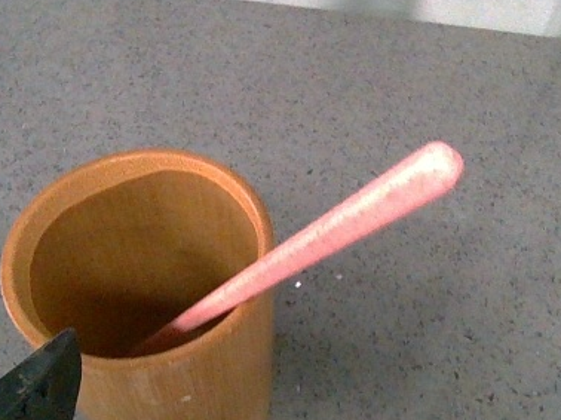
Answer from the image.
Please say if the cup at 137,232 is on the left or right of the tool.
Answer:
left
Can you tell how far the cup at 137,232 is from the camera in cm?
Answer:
22.2 centimeters
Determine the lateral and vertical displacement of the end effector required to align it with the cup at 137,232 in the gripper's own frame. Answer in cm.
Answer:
5.5 centimeters left, then 4.7 centimeters down
